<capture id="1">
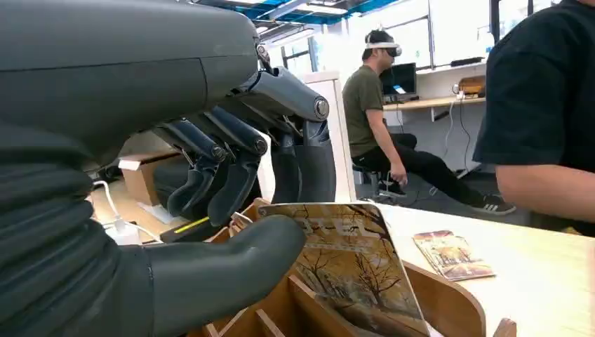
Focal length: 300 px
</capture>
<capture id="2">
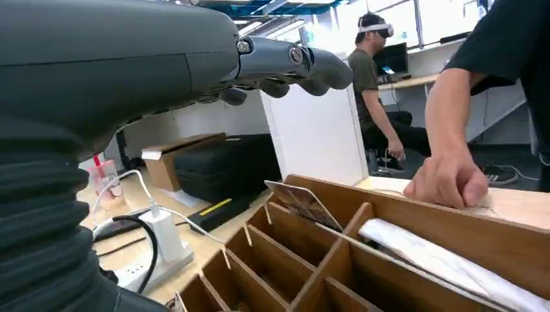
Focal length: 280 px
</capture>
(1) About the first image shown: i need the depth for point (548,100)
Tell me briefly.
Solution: Looks like 44.1 cm.
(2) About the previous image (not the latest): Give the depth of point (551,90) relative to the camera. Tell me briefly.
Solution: Roughly 43.9 cm from the viewpoint.
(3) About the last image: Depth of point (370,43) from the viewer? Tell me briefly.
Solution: Maybe 168.4 cm.
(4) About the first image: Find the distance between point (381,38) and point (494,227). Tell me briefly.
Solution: ~159.8 cm
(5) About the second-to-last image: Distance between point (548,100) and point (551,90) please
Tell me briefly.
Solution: About 1.4 cm apart.
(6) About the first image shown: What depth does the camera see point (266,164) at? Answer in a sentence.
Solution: It's about 42.8 cm away.
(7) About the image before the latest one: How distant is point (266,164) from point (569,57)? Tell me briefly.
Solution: Straight line: 46.8 cm.
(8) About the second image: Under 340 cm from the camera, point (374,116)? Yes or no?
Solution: Yes
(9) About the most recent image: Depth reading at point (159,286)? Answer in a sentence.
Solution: I'd say 36.3 cm.
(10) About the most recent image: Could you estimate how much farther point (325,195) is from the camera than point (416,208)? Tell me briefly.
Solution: Just about 5.8 cm.
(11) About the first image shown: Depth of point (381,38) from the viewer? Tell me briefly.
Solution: Somewhere near 174.0 cm.
